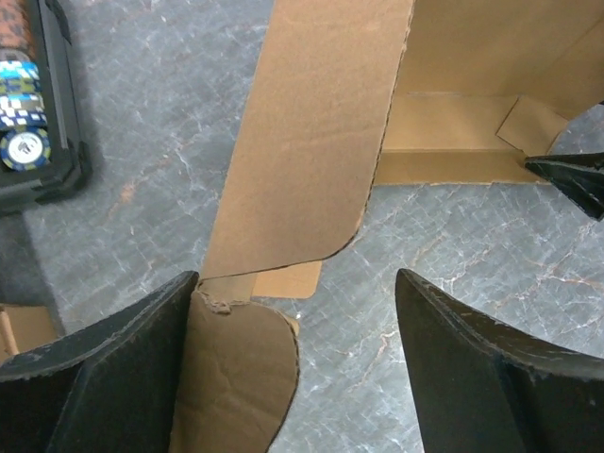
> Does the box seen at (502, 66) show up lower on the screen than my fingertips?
no
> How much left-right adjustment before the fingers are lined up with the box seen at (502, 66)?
right: 17.9 cm
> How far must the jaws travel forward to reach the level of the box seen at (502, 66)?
25.1 cm
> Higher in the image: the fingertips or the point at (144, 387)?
the fingertips
